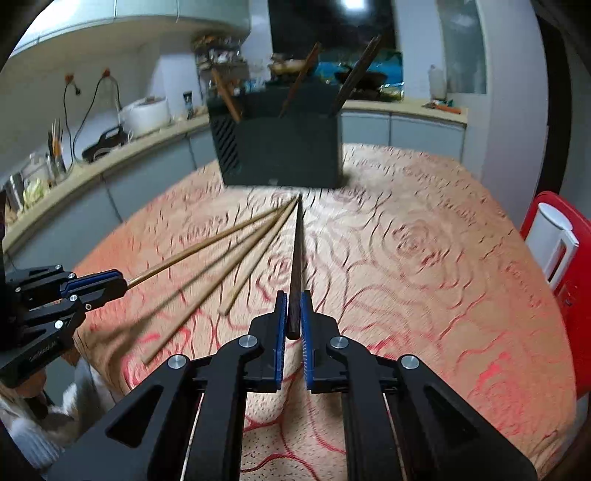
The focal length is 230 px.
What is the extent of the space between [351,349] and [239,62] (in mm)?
1852

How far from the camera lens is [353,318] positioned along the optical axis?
161mm

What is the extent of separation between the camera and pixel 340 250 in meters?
0.226

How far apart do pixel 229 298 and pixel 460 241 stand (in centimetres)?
25.7

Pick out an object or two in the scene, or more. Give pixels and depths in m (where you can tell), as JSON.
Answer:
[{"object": "black utensil holder", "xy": [288, 148], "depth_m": 0.315}, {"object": "dark wooden chopstick", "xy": [296, 259]}]

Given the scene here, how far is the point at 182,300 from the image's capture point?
0.617ft

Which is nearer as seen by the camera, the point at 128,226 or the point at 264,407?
the point at 264,407

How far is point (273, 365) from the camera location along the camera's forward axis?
0.233ft

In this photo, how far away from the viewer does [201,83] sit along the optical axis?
1181 mm

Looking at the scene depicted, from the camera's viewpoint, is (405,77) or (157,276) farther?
(405,77)

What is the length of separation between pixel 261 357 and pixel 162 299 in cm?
16.3

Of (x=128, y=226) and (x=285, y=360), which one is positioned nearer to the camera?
(x=285, y=360)

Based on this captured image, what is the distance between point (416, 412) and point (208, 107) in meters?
0.416

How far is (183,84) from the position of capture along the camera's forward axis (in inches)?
41.46

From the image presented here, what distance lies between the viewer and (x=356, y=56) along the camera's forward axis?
1.115 m

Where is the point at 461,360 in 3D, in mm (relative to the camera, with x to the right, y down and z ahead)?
(121, 85, 113)

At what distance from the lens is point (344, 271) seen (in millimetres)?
201

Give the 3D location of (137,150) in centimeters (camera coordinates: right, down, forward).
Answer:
(-55.5, -32.9, 62.1)
